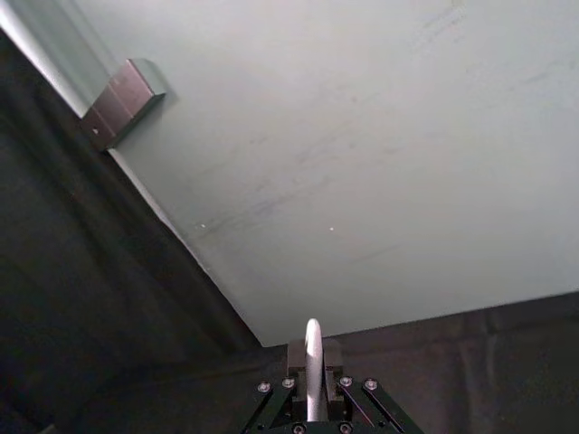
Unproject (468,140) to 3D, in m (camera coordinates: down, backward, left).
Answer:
(-0.129, -0.592, -0.299)

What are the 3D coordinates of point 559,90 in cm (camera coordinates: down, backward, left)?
(-18.5, -51.5, -39.4)

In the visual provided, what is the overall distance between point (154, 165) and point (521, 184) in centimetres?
79.8

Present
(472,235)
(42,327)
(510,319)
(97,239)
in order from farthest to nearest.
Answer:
(97,239) → (42,327) → (472,235) → (510,319)

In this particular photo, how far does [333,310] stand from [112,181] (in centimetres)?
65.2

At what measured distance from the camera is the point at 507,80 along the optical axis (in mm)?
532

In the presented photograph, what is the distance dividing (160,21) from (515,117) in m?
0.673

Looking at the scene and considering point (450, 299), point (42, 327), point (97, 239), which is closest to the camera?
point (450, 299)

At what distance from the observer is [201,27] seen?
68.0 cm

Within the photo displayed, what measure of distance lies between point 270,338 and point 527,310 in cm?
80.4

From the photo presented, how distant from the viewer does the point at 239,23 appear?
25.54 inches

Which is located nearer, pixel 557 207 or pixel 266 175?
pixel 557 207

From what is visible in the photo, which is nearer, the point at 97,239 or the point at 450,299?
the point at 450,299

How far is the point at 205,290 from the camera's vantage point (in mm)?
973

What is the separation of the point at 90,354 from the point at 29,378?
4.87 inches

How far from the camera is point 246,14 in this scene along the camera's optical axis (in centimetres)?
63.6

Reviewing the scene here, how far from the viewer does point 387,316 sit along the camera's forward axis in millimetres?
833

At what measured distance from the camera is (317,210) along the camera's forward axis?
773 millimetres

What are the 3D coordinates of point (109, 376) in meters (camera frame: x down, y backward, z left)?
(0.396, -0.876, 0.447)

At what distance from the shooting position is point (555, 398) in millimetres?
269

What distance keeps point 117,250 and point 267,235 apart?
15.71 inches

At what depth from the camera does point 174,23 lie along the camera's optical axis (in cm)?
69.7

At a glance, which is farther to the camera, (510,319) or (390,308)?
(390,308)
